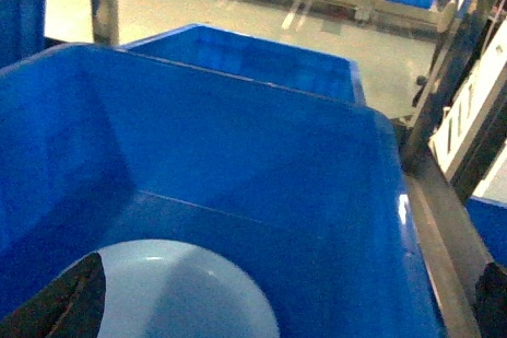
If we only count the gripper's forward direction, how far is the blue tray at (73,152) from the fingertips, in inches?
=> around 13.2 in
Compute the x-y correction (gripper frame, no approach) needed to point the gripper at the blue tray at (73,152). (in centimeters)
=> left 20.4 cm, down 14.5 cm
